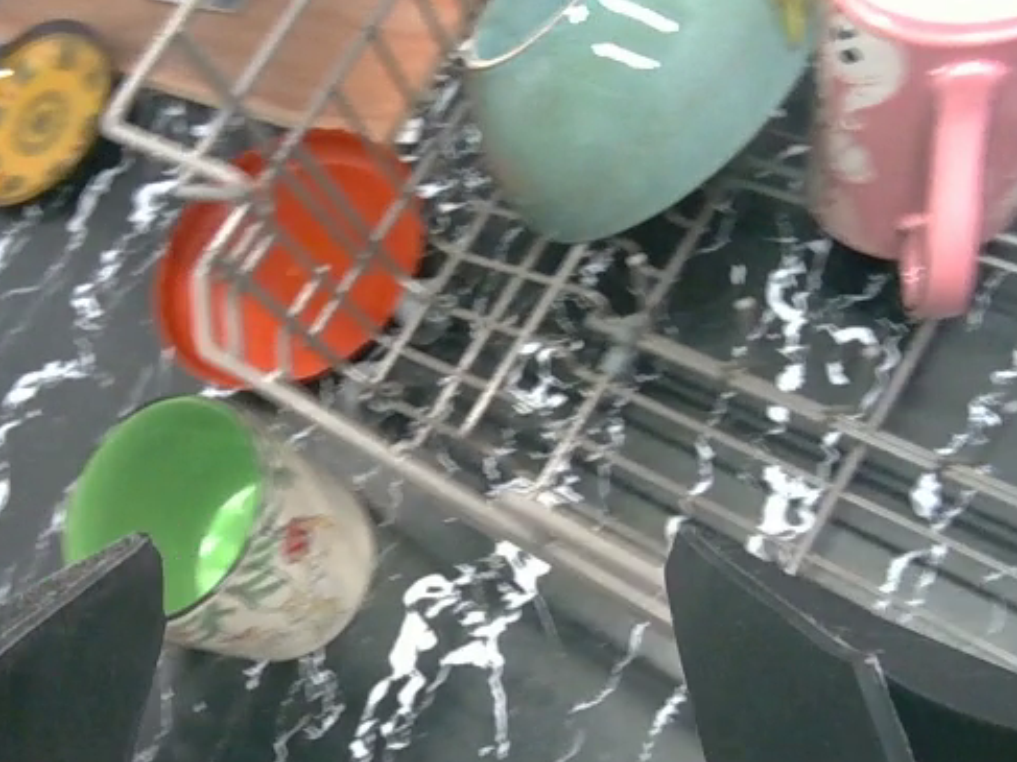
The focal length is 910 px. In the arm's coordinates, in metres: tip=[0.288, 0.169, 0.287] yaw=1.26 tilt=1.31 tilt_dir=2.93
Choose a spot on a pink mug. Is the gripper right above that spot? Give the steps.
Pink mug: at (965, 3)
Spot straight below the gripper: (648, 723)
Gap right in the picture ~ 0.140 m
Gap up in the picture ~ 0.189 m
Picture right, in the arm's axes = (cos(yaw), sin(yaw)) = (cos(1.26), sin(1.26)) = (0.306, 0.952)
Picture up, in the arm's axes = (-sin(yaw), cos(yaw)) = (-0.952, 0.306)
Move = gap right * picture right + gap up * picture up = 0.140 * (0.306, 0.952) + 0.189 * (-0.952, 0.306) = (-0.137, 0.191) m
Target = tip + move = (0.288, 0.169) + (-0.137, 0.191) = (0.151, 0.360) m
Length of the move = sqrt((-0.137)**2 + 0.191**2) = 0.235 m
Lined up (within 0.02 m)? 0.235 >= 0.02, so no
